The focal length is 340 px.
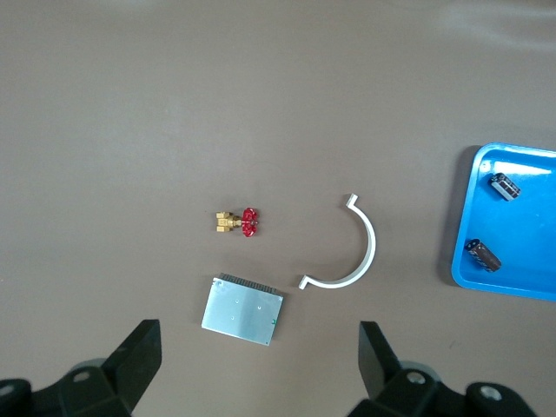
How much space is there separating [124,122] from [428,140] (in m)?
0.56

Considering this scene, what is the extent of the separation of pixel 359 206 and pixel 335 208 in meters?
0.04

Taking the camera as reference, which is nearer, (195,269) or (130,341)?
(130,341)

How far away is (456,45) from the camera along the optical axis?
0.59 metres

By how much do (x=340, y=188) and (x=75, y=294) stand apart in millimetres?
550

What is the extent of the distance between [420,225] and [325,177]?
7.88 inches

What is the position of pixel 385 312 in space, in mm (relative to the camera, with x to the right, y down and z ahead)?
(201, 192, 645)

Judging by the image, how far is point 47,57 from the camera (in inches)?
23.82

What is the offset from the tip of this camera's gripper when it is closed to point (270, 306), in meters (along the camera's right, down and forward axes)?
(-0.008, 0.108, 0.443)

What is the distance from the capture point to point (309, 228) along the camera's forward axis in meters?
0.63

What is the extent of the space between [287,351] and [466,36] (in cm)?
66.5

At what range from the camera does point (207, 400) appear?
670 millimetres

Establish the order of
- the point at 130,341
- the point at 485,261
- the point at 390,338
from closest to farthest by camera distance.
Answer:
1. the point at 130,341
2. the point at 485,261
3. the point at 390,338

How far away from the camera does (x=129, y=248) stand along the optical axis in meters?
0.64

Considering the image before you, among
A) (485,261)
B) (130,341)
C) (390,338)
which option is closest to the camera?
(130,341)

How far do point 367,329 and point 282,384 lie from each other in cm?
59.9

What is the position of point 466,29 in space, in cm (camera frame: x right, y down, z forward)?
(32.8, -32.1, 58.7)

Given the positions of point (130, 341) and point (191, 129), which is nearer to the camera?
point (130, 341)

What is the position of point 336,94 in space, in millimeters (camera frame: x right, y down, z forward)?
(100, -212, 603)

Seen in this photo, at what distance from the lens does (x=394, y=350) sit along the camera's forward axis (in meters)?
0.65

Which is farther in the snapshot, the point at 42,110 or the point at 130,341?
the point at 42,110

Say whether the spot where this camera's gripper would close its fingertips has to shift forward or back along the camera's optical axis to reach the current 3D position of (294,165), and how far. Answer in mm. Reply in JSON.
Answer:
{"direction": "forward", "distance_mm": 454}

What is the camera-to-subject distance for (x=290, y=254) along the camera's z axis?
0.64m

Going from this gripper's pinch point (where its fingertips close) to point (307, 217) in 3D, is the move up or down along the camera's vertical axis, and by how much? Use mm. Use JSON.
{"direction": "up", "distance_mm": 52}

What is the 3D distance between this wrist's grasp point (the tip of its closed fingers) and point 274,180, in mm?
473

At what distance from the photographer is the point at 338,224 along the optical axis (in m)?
0.63

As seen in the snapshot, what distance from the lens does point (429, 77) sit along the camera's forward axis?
0.60 m
